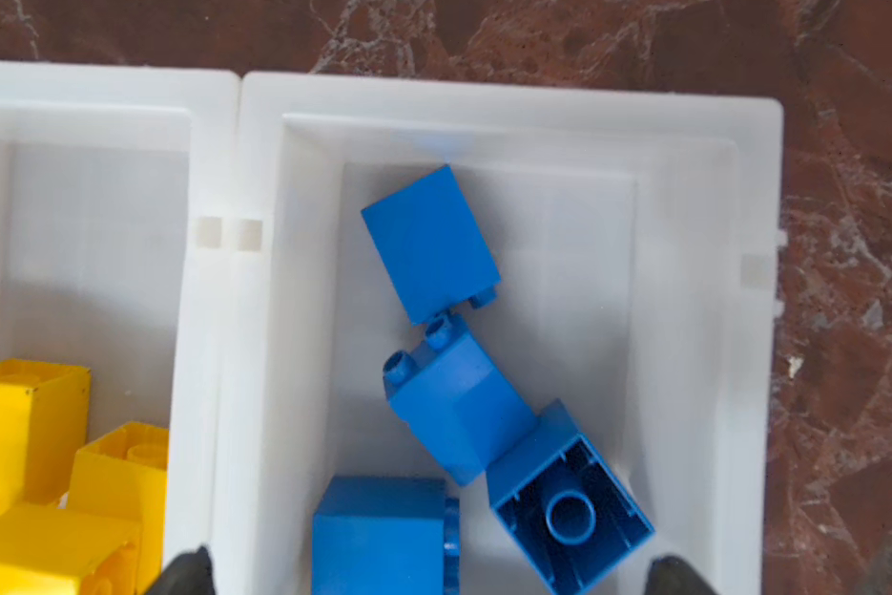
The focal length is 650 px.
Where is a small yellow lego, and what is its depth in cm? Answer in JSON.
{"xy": [33, 583], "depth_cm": 16.2}
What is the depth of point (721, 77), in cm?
21.7
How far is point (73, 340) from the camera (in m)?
0.228
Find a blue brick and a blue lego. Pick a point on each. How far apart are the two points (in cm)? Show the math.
Blue brick: at (453, 395), depth ≈ 19.5 cm
Blue lego: at (568, 511), depth ≈ 18.1 cm
Offset across the image ≈ 4.1 cm
Depth offset = 19.5 − 18.1 = 1.4 cm
Total distance = √(offset across the image² + depth offset²) = √(4.1² + 1.4²) = 4.3 cm
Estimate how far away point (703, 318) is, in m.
0.151
